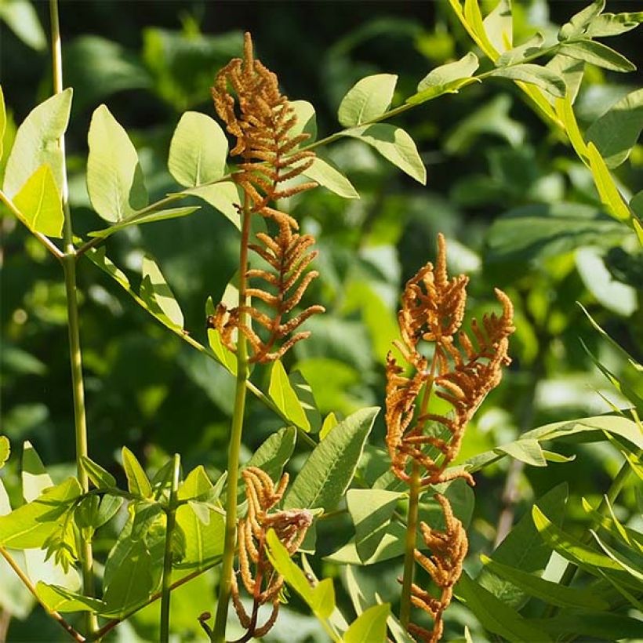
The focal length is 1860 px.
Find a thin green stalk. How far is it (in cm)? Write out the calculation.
Location: (409, 546)
Endpoints: (405, 628), (415, 462)
Size in pixels = sqrt((415 - 405)^2 + (628 - 462)^2) = 166 px
Actual size: about 6.3 cm
Distance = focal length * actual size / size in pixels = 1860 * 6.3 / 166 = 70.6 cm
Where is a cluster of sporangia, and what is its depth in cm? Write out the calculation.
Location: (279, 297)
Endpoints: (246, 34), (265, 631)
Size in pixels = sqrt((265 - 246)^2 + (631 - 34)^2) = 597 px
Actual size: about 22.5 cm
Distance = focal length * actual size / size in pixels = 1860 * 22.5 / 597 = 70.1 cm
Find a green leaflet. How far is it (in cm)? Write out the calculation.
Location: (546, 587)
Endpoints: (481, 559), (607, 608)
Size in pixels = sqrt((607 - 481)^2 + (608 - 559)^2) = 135 px
Actual size: about 5.3 cm
Distance = focal length * actual size / size in pixels = 1860 * 5.3 / 135 = 73.0 cm
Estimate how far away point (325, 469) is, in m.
0.750
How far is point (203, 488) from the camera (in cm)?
72.5
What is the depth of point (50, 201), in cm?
76.0
